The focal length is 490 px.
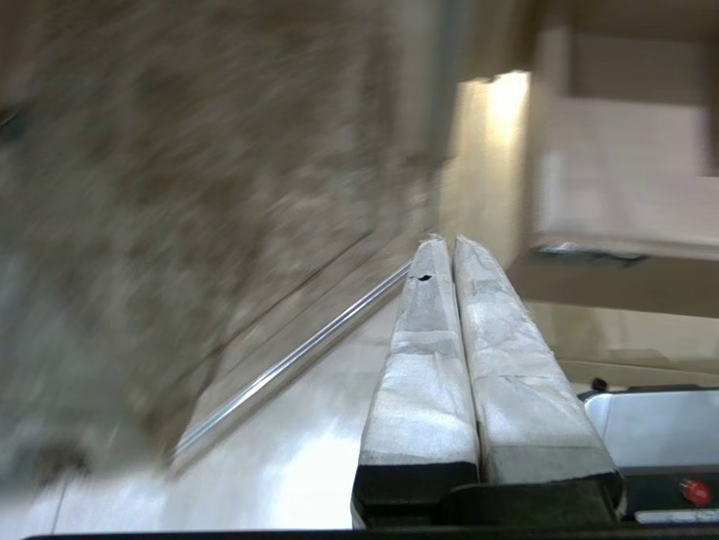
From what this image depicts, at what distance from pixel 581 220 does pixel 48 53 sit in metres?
1.10

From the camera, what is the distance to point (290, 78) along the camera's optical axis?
98.6cm

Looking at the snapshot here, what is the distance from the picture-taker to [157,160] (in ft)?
3.13

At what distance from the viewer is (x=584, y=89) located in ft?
2.16

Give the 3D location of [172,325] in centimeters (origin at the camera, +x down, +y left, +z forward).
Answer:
(9.6, 31.8, 85.7)

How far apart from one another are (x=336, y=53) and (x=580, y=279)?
0.71 metres

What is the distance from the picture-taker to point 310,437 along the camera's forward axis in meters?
0.80

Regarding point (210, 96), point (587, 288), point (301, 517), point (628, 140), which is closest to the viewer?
point (587, 288)

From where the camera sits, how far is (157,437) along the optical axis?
0.80m

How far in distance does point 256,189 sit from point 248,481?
50.5 centimetres

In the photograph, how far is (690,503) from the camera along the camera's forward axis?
1.671 ft

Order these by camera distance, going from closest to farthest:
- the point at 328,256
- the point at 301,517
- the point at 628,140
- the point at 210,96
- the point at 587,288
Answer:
the point at 587,288 < the point at 628,140 < the point at 301,517 < the point at 328,256 < the point at 210,96

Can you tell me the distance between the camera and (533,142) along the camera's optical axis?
550 millimetres

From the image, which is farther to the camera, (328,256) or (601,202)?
(328,256)

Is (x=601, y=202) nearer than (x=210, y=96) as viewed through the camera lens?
Yes

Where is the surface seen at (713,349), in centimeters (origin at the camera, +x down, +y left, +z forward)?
(13.9, -61.9, 78.1)

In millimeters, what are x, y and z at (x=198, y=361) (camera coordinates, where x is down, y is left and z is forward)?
(155, 267, 833)

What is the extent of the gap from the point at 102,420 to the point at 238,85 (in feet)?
2.16

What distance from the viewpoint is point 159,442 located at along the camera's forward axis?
80.0cm

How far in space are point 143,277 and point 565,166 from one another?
2.369ft

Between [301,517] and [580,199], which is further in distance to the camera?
[301,517]

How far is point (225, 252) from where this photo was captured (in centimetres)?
88.3

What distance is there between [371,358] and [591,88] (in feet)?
1.78
